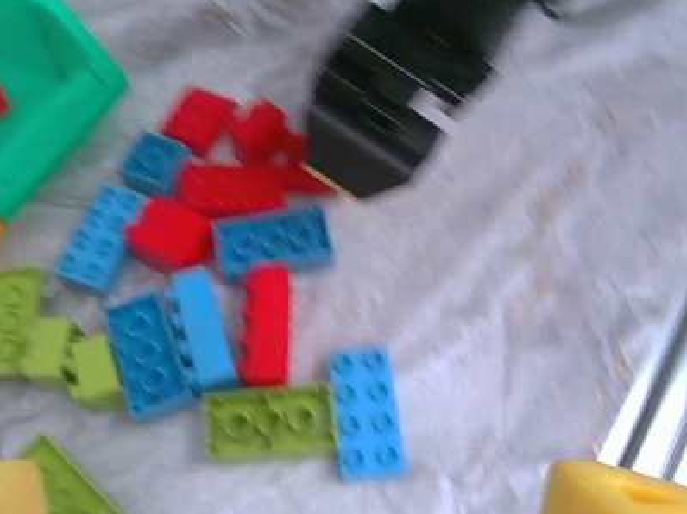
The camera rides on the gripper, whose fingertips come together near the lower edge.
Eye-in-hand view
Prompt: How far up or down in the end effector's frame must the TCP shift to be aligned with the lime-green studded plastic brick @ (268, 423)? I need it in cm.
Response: Down: 15.5 cm.

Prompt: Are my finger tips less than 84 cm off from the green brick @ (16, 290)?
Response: Yes.

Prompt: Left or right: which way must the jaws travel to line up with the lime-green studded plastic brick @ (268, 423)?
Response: Left.

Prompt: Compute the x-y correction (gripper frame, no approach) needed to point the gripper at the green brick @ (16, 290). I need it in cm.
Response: Left: 15.9 cm, then down: 12.1 cm.

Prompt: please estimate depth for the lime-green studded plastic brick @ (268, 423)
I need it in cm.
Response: 33.8 cm.

